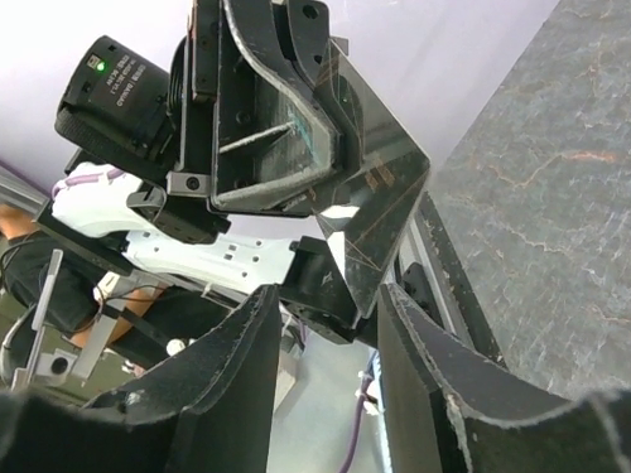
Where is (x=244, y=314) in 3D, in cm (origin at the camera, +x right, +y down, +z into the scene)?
(-1.5, 1.7, 11.8)

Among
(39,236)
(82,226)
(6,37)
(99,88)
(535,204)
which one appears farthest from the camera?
(39,236)

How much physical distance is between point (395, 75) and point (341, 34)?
0.09m

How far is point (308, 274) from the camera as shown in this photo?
1.648 ft

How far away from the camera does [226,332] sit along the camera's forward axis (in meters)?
0.11

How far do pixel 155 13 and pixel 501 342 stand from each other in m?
0.58

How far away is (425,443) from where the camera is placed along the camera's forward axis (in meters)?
0.07

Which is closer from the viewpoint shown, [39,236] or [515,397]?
[515,397]

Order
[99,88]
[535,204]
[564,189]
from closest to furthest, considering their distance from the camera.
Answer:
1. [99,88]
2. [564,189]
3. [535,204]

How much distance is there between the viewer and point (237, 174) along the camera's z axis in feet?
0.77

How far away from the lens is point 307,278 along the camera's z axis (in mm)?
501

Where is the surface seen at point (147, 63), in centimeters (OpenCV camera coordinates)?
(-9.6, -9.9, 31.4)

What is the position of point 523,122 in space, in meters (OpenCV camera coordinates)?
(0.220, -0.121, 0.569)

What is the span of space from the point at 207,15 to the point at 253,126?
0.182 feet

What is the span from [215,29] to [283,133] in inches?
2.92

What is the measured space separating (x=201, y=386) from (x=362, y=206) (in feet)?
0.33

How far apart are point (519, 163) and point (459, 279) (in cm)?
13.1

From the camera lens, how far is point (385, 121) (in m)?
0.17

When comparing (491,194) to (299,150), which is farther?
(491,194)

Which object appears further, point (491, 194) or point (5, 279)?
point (5, 279)

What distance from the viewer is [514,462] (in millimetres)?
46

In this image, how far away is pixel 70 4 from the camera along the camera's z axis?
27.65 inches

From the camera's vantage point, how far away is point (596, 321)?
1.159 ft
